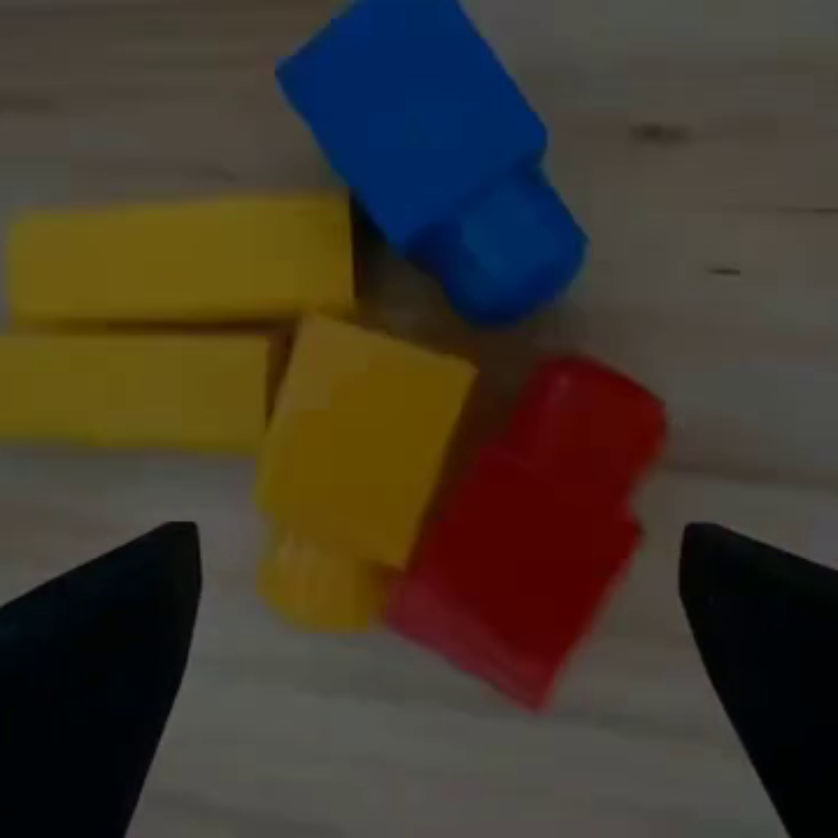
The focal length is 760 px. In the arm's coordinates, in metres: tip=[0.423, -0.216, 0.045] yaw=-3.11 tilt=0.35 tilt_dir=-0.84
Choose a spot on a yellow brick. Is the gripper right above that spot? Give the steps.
Yellow brick: at (357, 455)
Spot straight below the gripper: (465, 518)
Error right in the picture ≈ -0.019 m
Error up in the picture ≈ 0.011 m
Picture right, in the arm's axes = (cos(yaw), sin(yaw)) = (cos(-3.11), sin(-3.11)) = (-1.000, -0.032)
Picture up, in the arm's axes = (-sin(yaw), cos(yaw)) = (0.032, -1.000)
Move = error right * picture right + error up * picture up = -0.019 * (-1.000, -0.032) + 0.011 * (0.032, -1.000) = (0.019, -0.010) m
Target = tip + move = (0.423, -0.216) + (0.019, -0.010) = (0.442, -0.226) m
Distance to move = sqrt(0.019^2 + (-0.010)^2) = 0.021 m
Lined up (within 0.02 m)? 0.021 >= 0.02, so no
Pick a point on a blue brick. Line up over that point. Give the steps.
Blue brick: at (424, 152)
Spot straight below the gripper: (465, 518)
Error right in the picture ≈ -0.007 m
Error up in the picture ≈ 0.061 m
Picture right, in the arm's axes = (cos(yaw), sin(yaw)) = (cos(-3.11), sin(-3.11)) = (-1.000, -0.032)
Picture up, in the arm's axes = (-sin(yaw), cos(yaw)) = (0.032, -1.000)
Move = error right * picture right + error up * picture up = -0.007 * (-1.000, -0.032) + 0.061 * (0.032, -1.000) = (0.009, -0.061) m
Target = tip + move = (0.423, -0.216) + (0.009, -0.061) = (0.432, -0.277) m
Distance to move = sqrt(0.009^2 + (-0.061)^2) = 0.062 m
Lined up before moving (within 0.02 m)? 0.062 >= 0.02, so no
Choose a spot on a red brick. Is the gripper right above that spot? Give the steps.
Red brick: at (529, 524)
Spot straight below the gripper: (465, 518)
Error right in the picture ≈ 0.011 m
Error up in the picture ≈ 0.000 m
Picture right, in the arm's axes = (cos(yaw), sin(yaw)) = (cos(-3.11), sin(-3.11)) = (-1.000, -0.032)
Picture up, in the arm's axes = (-sin(yaw), cos(yaw)) = (0.032, -1.000)
Move = error right * picture right + error up * picture up = 0.011 * (-1.000, -0.032) + 0.000 * (0.032, -1.000) = (-0.011, 0.000) m
Target = tip + move = (0.423, -0.216) + (-0.011, 0.000) = (0.412, -0.216) m
Distance to move = sqrt((-0.011)^2 + 0.000^2) = 0.011 m
Lined up (within 0.02 m)? 0.011 < 0.02, so yes
